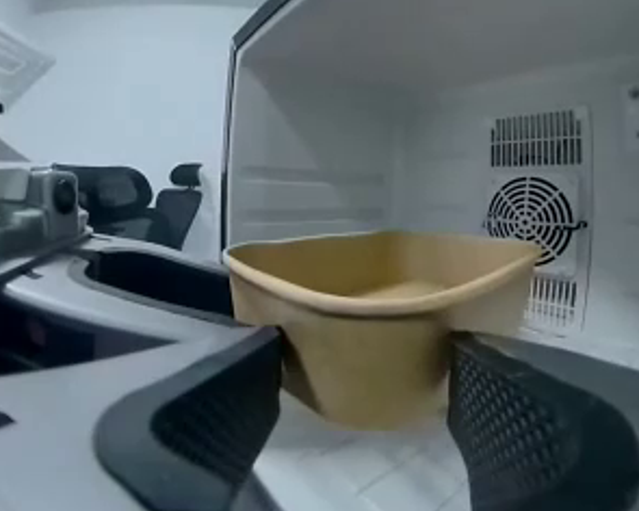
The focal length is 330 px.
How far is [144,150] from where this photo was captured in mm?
2339

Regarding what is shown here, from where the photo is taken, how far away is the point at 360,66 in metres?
0.248

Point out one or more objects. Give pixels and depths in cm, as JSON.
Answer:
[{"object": "container", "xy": [380, 284], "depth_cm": 17.9}]

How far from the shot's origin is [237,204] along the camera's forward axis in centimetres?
29.9

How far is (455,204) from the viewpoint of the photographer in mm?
326

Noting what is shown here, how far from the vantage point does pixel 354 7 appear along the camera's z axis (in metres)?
0.165

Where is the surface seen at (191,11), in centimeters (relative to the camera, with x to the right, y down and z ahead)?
(-112.8, -191.6, 216.3)

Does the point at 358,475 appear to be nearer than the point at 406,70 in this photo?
No

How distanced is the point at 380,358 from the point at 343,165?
28.3cm

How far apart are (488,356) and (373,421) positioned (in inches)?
1.82

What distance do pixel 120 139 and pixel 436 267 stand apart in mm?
2836

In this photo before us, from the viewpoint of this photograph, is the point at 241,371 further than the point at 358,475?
No

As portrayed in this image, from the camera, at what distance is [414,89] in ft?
1.002

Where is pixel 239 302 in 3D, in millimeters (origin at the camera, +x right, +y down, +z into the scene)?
(-28, 17, 119)

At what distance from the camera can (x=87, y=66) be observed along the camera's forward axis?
218.5 centimetres

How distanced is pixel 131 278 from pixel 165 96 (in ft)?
8.766

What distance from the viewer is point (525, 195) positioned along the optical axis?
252mm

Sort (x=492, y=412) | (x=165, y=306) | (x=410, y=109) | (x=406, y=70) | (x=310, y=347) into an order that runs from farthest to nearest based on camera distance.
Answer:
(x=410, y=109) > (x=406, y=70) > (x=165, y=306) > (x=310, y=347) > (x=492, y=412)
